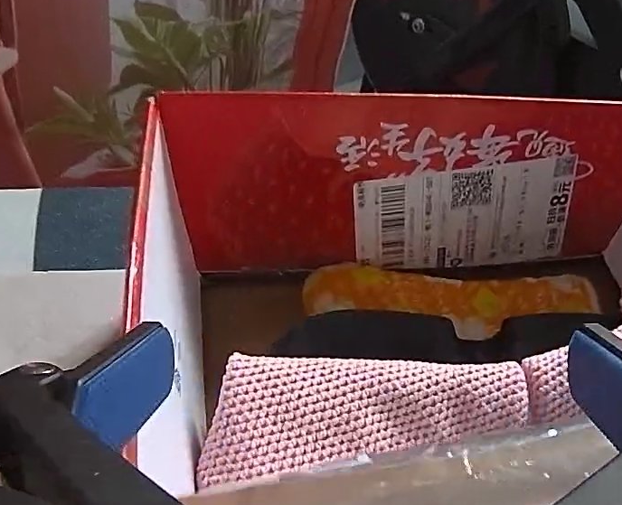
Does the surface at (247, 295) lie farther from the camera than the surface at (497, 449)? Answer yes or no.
yes
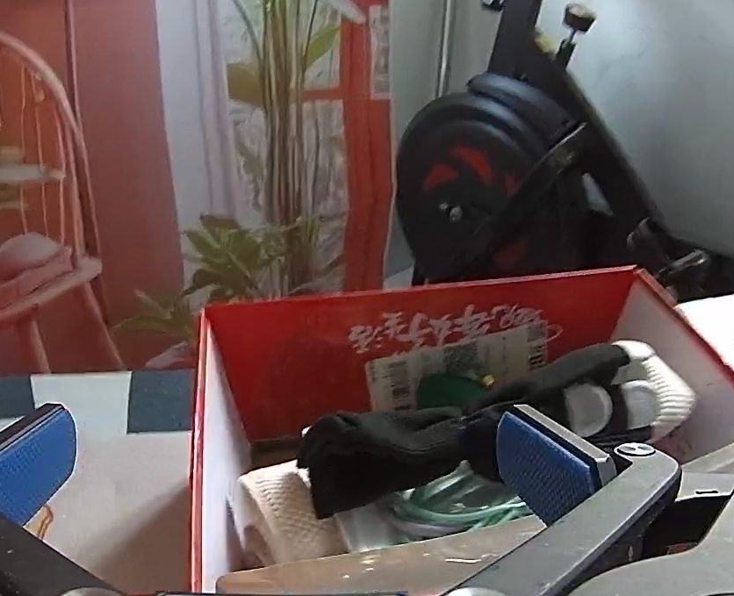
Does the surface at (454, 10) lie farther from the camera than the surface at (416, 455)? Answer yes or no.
yes
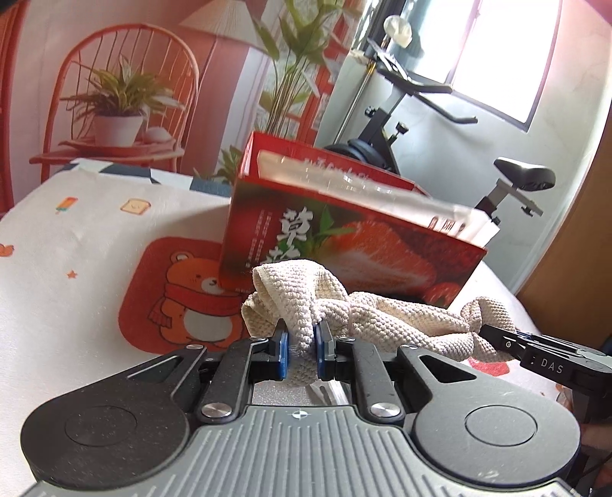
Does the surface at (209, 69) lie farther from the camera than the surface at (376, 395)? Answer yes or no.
yes
